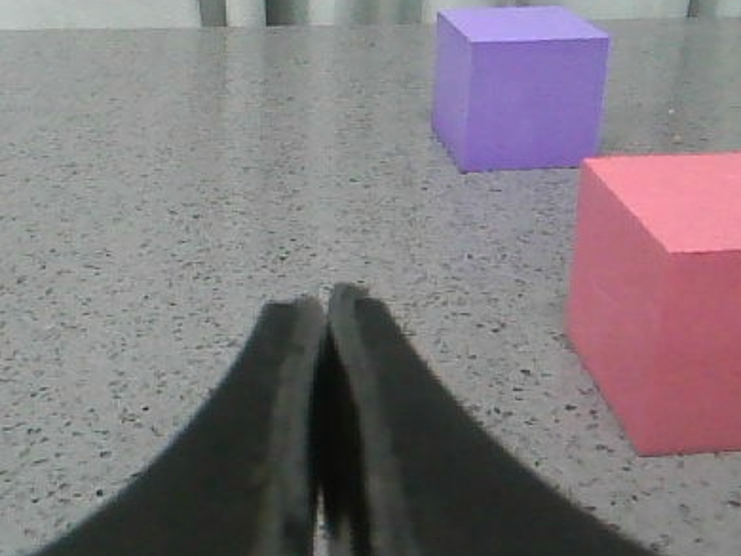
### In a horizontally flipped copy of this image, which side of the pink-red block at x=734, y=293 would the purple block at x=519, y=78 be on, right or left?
right

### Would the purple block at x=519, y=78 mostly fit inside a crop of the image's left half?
no

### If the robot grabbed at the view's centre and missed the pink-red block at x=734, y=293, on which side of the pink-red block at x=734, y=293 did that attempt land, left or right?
left

